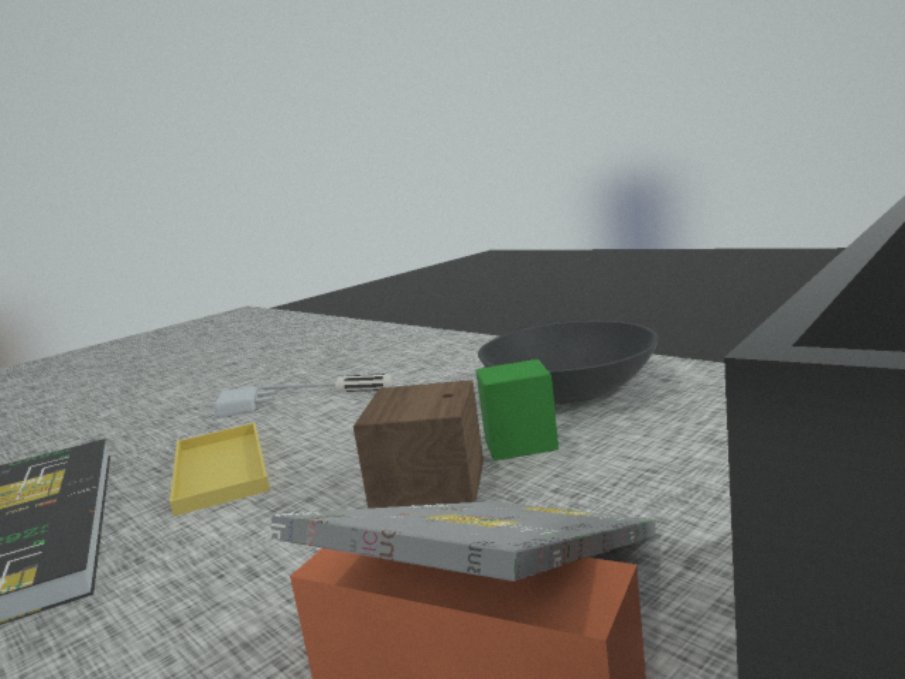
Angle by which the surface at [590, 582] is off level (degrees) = 0 deg
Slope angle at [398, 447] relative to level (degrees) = 90 deg
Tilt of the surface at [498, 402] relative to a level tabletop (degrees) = 90 deg
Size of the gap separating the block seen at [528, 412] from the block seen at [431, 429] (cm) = 0.5 centimetres
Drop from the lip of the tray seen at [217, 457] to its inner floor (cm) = 0.8 centimetres
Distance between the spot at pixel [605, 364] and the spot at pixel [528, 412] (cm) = 7.8 centimetres
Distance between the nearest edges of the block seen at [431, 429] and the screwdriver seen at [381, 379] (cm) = 16.1 centimetres
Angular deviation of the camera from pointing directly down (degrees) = 76 deg
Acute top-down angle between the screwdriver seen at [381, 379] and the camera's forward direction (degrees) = 73 deg
